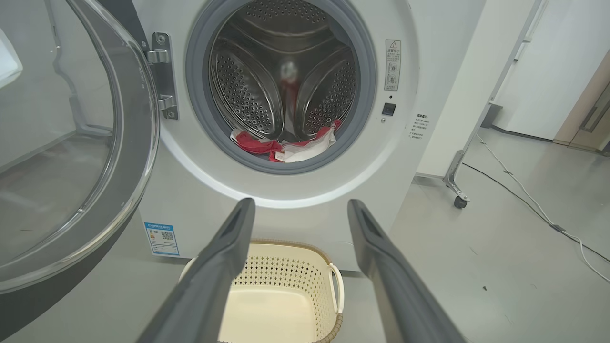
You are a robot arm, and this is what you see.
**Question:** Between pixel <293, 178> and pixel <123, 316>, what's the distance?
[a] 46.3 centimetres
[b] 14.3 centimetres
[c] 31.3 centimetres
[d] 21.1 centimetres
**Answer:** a

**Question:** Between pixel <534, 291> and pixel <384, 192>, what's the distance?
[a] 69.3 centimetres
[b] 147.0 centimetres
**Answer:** a

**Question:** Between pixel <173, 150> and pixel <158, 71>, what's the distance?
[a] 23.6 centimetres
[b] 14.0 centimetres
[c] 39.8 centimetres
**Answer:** b

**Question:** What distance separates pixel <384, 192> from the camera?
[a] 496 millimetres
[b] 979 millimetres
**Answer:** a

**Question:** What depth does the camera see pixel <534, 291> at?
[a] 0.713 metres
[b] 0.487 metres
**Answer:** a

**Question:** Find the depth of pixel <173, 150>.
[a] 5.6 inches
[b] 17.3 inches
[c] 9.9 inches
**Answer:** b

